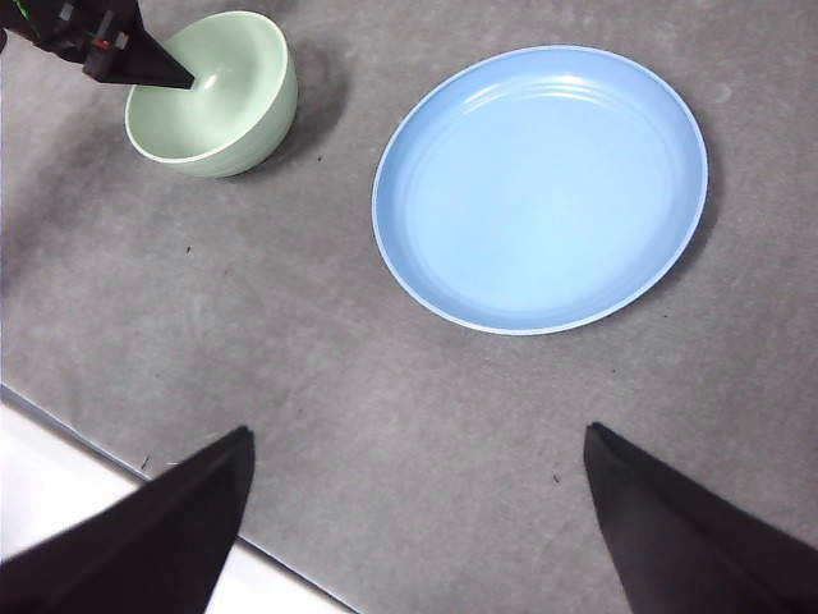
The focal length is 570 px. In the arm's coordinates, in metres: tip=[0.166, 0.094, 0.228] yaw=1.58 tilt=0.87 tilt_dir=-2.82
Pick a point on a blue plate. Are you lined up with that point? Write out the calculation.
Blue plate: pixel (538, 195)
Going straight down, the gripper lands at: (551, 525)
Gap right in the picture ≈ 0.011 m (as if seen from straight overhead; perspective puts the point's pixel left of the landing spot)
Gap up in the picture ≈ 0.199 m
Picture right, in the arm's axes = (cos(yaw), sin(yaw)) = (cos(1.58), sin(1.58)) = (-0.009, 1.000)
Picture up, in the arm's axes = (-sin(yaw), cos(yaw)) = (-1.000, -0.009)
Move = gap right × picture right + gap up × picture up = 0.011 × (-0.009, 1.000) + 0.199 × (-1.000, -0.009) = (-0.199, 0.009) m
New position = tip + move = (0.166, 0.094) + (-0.199, 0.009) = (-0.033, 0.103) m
Length of the move = √((-0.199)² + 0.009²) = 0.199 m
Lined up (within 0.02 m)? 0.199 ≥ 0.02, so no
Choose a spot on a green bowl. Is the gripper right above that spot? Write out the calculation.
Green bowl: pixel (214, 128)
Going straight down, the gripper lands at: (551, 525)
Gap right in the picture ≈ -0.239 m
Gap up in the picture ≈ 0.301 m
Picture right, in the arm's axes = (cos(yaw), sin(yaw)) = (cos(1.58), sin(1.58)) = (-0.009, 1.000)
Picture up, in the arm's axes = (-sin(yaw), cos(yaw)) = (-1.000, -0.009)
Move = gap right × picture right + gap up × picture up = -0.239 × (-0.009, 1.000) + 0.301 × (-1.000, -0.009) = (-0.299, -0.242) m
New position = tip + move = (0.166, 0.094) + (-0.299, -0.242) = (-0.133, -0.148) m
Length of the move = √((-0.299)² + (-0.242)²) = 0.385 m
Lined up (within 0.02 m)? 0.385 ≥ 0.02, so no
